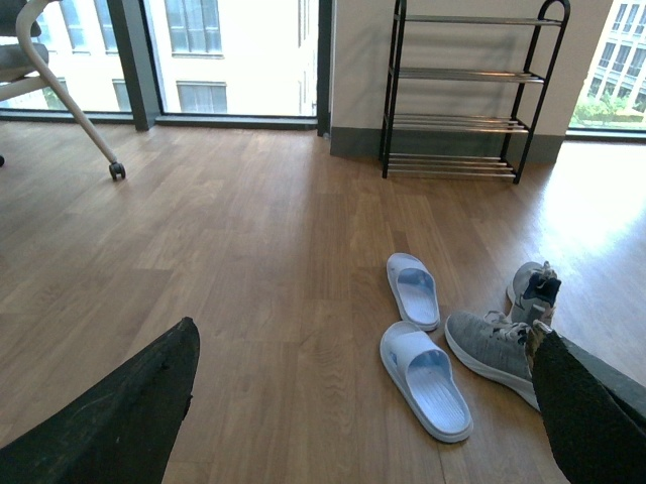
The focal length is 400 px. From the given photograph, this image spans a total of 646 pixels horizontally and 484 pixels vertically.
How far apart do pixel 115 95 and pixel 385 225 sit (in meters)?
1.763

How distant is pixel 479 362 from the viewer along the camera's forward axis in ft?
2.324

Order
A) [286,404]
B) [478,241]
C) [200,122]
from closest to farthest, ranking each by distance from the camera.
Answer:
[286,404]
[478,241]
[200,122]

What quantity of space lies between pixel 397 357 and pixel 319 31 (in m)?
1.436

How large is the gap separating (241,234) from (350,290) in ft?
1.229

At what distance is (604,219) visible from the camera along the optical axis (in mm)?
1174

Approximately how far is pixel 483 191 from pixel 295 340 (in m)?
0.895

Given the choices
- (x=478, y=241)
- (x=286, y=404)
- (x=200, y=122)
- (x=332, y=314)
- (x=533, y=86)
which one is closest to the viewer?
(x=286, y=404)

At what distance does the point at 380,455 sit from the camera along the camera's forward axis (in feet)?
1.934

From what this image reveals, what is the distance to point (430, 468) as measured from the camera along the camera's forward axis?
1.884 feet

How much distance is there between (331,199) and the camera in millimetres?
1279

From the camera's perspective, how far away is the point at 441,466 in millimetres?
577

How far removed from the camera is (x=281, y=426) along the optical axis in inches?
24.68

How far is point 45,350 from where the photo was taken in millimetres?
742

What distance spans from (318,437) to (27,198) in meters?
1.283

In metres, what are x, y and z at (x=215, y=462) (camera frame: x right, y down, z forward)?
(-0.154, 0.310, 0.577)

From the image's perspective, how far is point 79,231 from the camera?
1132 millimetres

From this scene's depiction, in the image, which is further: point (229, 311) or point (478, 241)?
point (478, 241)

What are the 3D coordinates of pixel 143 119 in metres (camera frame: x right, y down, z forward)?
(-0.865, -0.624, 1.940)

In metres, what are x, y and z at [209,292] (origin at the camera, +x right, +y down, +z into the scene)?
(-0.248, 0.099, 0.884)

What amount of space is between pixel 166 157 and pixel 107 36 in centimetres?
93.0

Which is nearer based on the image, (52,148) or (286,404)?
(286,404)

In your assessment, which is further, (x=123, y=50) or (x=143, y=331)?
(x=123, y=50)
